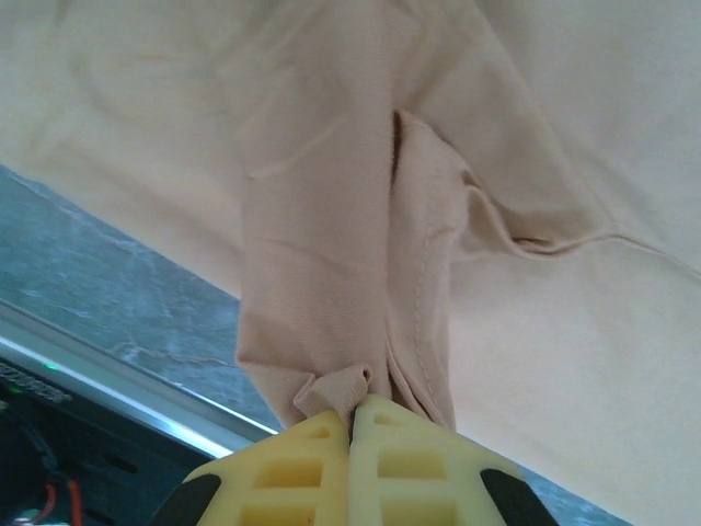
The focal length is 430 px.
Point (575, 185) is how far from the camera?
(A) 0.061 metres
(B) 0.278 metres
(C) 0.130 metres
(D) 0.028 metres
C

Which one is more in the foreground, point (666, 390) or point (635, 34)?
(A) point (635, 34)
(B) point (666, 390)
A

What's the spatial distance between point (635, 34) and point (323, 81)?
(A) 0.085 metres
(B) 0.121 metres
A

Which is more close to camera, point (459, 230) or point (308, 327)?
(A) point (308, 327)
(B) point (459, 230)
A

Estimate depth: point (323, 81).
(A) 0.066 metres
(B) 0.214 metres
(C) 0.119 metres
C

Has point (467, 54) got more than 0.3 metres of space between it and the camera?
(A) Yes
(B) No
B

